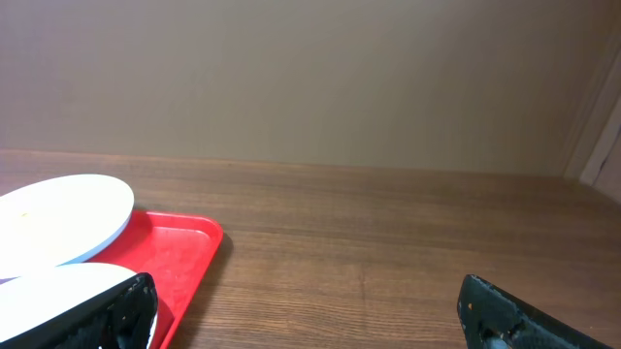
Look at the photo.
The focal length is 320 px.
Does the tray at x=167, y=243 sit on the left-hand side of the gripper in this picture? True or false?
True
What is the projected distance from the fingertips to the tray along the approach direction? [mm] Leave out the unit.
245
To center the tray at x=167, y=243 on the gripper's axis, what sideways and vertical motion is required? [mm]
176 left and 170 down
